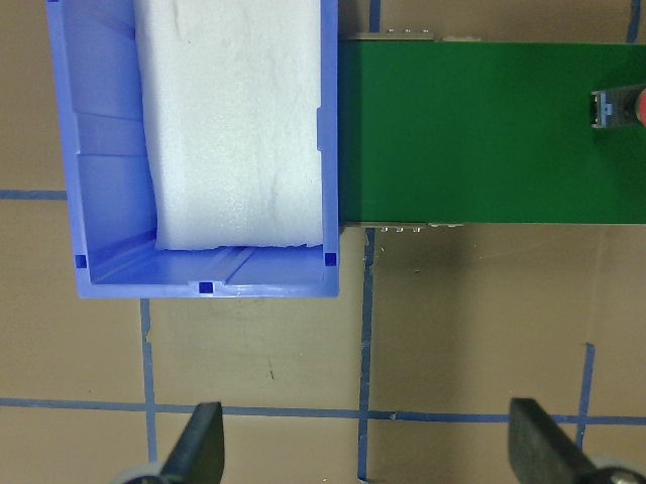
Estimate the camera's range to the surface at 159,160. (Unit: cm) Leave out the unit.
44
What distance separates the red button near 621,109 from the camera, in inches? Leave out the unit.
14
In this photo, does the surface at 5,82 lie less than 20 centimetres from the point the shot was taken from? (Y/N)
N
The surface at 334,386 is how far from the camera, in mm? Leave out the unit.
517
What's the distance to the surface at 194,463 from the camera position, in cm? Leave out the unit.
12
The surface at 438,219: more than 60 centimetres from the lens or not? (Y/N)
N
